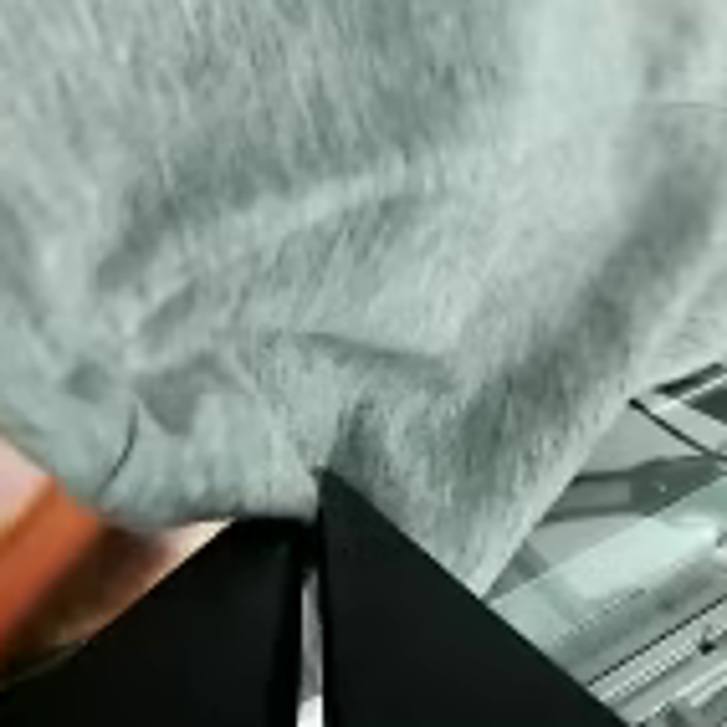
Depth estimate for the spot at pixel (555, 627), please. (in millimeters) 370 mm
What's the camera's distance to the spot at pixel (657, 545), in millimeters? 381 mm
What depth would a depth sensor at the camera report for the spot at pixel (678, 647), in millimeters? 445 mm
What distance is the spot at pixel (709, 581) from the camera at, in millimeters? 436 mm
